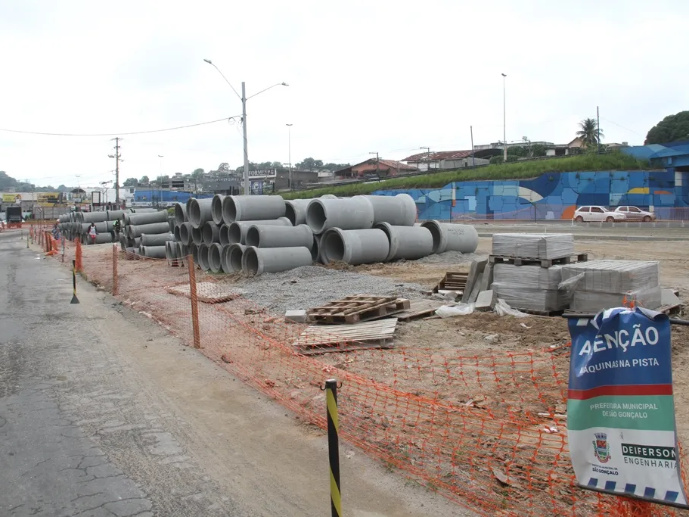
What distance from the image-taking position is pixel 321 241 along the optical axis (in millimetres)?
19932

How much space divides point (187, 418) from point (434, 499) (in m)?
3.29

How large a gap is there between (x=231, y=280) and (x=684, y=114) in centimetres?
6952

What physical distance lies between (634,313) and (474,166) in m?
63.4

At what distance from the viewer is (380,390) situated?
24.1 feet

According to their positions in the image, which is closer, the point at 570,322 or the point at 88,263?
the point at 570,322

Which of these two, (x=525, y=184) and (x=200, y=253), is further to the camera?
(x=525, y=184)

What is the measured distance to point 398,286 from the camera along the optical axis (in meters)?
15.1

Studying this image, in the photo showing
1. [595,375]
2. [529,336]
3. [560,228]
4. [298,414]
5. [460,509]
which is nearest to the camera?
[595,375]

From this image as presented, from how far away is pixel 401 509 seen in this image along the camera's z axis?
15.6 feet

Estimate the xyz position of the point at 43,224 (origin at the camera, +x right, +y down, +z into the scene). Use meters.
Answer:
(-36.10, -4.08, 71.52)

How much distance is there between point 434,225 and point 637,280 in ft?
42.3

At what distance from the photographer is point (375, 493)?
5.01m

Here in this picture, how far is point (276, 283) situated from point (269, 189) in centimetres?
6348

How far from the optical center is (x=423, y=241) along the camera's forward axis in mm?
21430

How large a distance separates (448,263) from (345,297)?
9.03 metres

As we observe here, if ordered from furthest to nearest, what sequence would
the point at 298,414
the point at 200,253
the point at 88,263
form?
the point at 88,263, the point at 200,253, the point at 298,414

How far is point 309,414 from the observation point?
6.95m

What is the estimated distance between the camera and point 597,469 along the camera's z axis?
3.37 metres

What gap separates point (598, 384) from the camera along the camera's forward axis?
3.39m

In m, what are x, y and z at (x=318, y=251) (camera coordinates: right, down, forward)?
(-0.89, -0.23, 20.02)

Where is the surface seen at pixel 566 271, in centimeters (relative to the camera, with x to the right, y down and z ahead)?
(400, 23, 1081)

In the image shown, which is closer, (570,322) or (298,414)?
(570,322)
